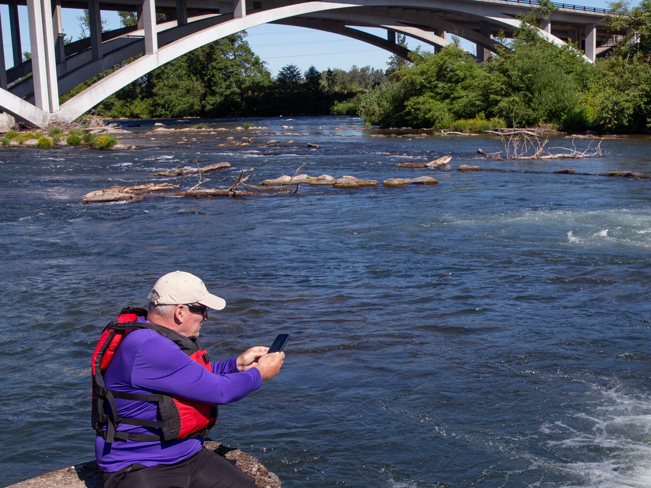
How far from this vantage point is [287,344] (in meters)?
10.2

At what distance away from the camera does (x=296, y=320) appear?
10.7 metres

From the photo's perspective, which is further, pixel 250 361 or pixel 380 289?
pixel 380 289

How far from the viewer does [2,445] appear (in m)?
7.08

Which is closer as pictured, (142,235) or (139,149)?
(142,235)

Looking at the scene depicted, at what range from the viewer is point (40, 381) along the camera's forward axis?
8.67 meters

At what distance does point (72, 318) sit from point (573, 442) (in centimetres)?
664

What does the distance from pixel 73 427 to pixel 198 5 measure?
65791 millimetres

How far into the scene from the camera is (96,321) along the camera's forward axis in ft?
35.5

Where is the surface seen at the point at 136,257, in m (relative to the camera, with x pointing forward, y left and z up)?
(15.29, 3.01, -0.24)

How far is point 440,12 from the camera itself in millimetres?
72337

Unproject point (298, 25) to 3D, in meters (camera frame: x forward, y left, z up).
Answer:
(70.43, 1.79, 16.40)

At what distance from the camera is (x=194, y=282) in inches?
162

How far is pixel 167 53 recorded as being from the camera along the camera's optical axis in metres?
58.7

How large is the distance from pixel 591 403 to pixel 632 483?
164cm

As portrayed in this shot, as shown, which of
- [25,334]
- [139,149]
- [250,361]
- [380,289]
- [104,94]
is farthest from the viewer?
[104,94]

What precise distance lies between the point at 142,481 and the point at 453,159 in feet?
104

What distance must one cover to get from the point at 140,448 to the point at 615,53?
57115 mm

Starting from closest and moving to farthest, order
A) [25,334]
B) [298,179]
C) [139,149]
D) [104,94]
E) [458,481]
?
[458,481], [25,334], [298,179], [139,149], [104,94]

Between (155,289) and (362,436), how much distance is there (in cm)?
323

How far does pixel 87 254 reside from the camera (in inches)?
615

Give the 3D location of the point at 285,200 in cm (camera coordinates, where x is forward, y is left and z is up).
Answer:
(2339, 95, 109)

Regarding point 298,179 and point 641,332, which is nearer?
point 641,332
